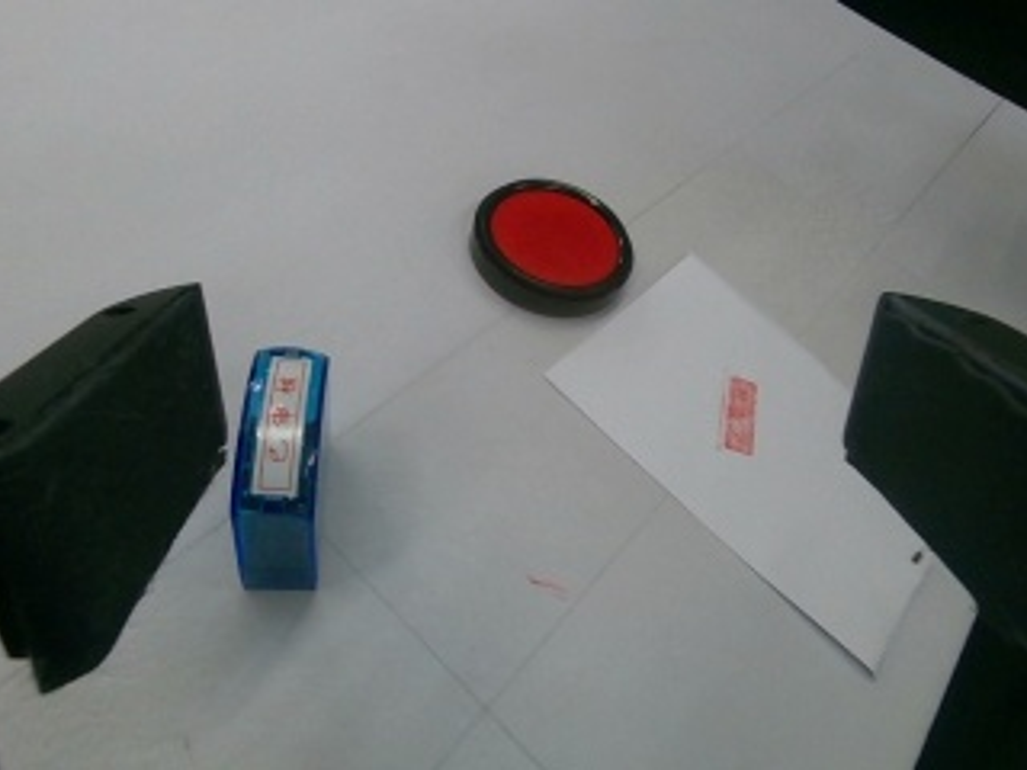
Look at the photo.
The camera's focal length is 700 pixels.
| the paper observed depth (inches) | 11.1 |
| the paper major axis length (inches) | 5.8 |
